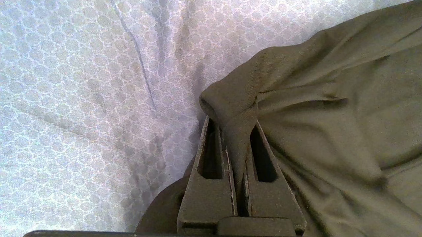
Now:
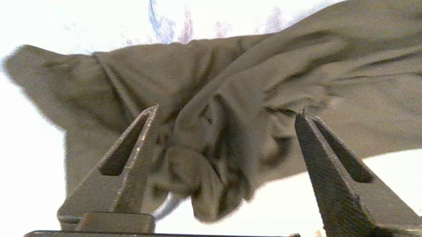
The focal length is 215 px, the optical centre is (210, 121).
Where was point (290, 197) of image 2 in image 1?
out of view
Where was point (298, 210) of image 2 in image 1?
out of view
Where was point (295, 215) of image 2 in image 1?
out of view
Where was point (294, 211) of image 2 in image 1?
out of view
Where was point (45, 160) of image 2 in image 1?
out of view
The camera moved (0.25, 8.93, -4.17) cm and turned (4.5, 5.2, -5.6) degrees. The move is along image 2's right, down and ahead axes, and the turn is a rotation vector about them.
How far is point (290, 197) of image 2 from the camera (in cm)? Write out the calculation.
Match in image 1: out of view, so can't triangulate
Depth by eye: about 22.2 cm
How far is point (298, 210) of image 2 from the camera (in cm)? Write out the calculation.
Match in image 1: out of view, so can't triangulate
Depth by eye: about 22.7 cm
